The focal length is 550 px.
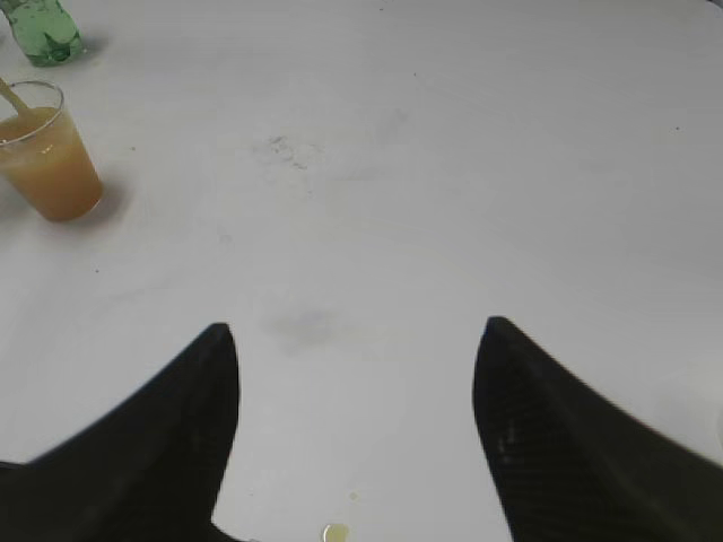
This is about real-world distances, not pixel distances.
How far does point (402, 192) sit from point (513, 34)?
0.801ft

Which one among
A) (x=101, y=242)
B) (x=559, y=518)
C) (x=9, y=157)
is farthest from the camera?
(x=101, y=242)

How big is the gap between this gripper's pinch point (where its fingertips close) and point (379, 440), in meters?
0.231

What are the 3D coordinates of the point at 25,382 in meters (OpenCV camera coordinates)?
(-0.223, 0.087, 0.369)

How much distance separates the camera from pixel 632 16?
58.1 cm

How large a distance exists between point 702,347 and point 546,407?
1.101ft

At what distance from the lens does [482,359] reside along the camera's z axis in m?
0.116

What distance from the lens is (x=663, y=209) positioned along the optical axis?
0.429 m

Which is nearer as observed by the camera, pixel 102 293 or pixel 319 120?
pixel 102 293

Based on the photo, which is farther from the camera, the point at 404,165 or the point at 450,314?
the point at 404,165

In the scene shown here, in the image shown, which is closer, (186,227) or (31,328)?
(31,328)

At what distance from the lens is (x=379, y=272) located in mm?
407

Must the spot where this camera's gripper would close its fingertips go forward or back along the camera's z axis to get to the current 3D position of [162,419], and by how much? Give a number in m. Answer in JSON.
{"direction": "back", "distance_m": 0.041}

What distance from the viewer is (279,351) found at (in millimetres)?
373

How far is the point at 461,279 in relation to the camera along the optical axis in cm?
40.0

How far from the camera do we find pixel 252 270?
0.413 m

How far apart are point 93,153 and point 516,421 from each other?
496 mm

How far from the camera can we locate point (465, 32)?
58.0 centimetres

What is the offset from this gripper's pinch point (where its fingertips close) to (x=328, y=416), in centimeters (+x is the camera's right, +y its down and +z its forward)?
(-2.1, 7.8, 22.4)

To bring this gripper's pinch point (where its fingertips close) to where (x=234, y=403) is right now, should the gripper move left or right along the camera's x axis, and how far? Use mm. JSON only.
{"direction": "left", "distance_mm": 25}

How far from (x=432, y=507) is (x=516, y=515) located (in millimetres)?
232

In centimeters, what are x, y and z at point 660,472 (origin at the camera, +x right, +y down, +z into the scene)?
(3.6, 2.7, 6.8)

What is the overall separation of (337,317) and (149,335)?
0.130 meters

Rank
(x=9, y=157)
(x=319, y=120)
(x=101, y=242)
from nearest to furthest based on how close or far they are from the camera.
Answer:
(x=9, y=157) < (x=101, y=242) < (x=319, y=120)

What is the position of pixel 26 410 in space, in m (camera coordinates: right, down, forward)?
(-0.215, 0.102, 0.357)

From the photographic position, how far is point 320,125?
0.506 meters

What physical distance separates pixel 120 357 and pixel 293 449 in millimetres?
137
